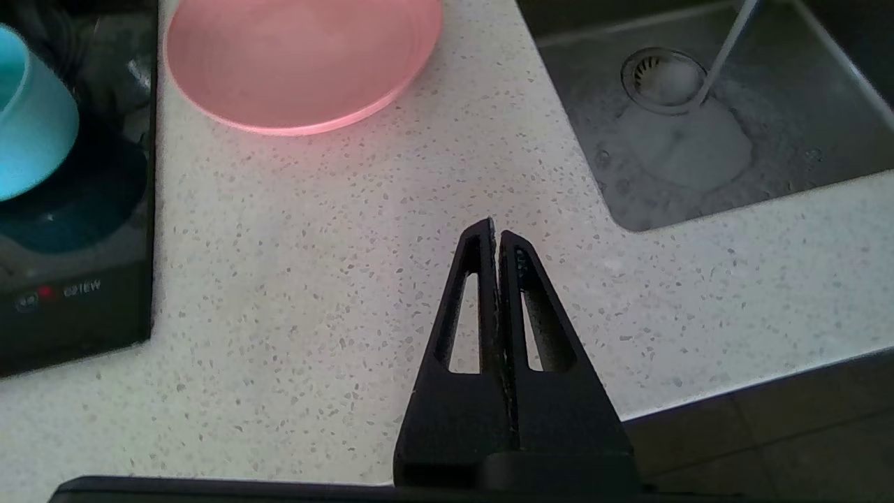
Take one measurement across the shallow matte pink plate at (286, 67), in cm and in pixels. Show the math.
Actual size ≈ 17.7 cm
Edges: (167, 67), (422, 67)
Size in the image = 422 − 167 = 255 px
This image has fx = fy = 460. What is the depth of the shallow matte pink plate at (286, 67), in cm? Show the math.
Distance = focal length × actual size ÷ size in the image = 460 × 17.7 ÷ 255 = 31.9 cm
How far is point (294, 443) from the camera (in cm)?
24.1
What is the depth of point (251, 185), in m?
0.301
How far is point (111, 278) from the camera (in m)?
0.281
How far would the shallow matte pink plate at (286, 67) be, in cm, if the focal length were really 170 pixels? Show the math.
Distance = focal length × actual size ÷ size in the image = 170 × 17.7 ÷ 255 = 11.8 cm
